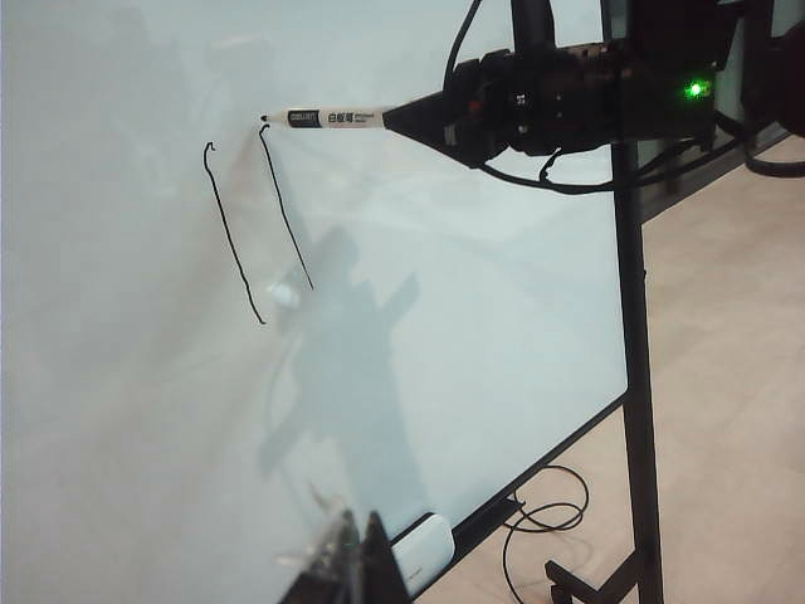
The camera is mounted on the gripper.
Given the gripper's current pointing direction, how far ahead of the fingertips is the whiteboard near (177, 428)?
~29.4 centimeters
Checking alignment with the whiteboard: does the arm go left or right?
left
